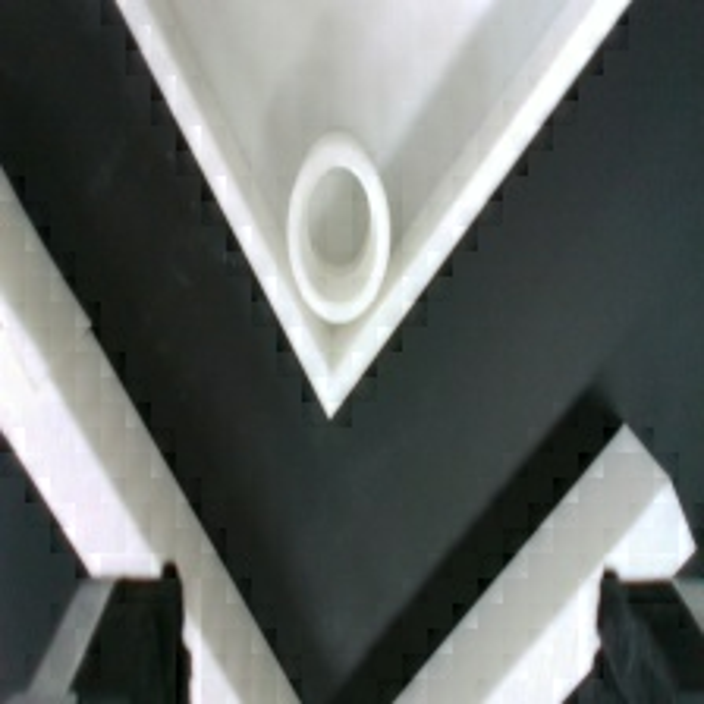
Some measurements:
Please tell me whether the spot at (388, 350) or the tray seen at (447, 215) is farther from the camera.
spot at (388, 350)

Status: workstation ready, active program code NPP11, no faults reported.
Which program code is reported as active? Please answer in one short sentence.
The active program code is NPP11.

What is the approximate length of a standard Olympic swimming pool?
50 metres

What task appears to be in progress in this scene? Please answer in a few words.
Possibly assembling or positioning white parts

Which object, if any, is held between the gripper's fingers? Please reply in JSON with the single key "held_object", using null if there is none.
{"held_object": null}

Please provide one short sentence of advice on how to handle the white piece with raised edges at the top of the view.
Grasp it gently by its raised edges and keep it level while moving it.

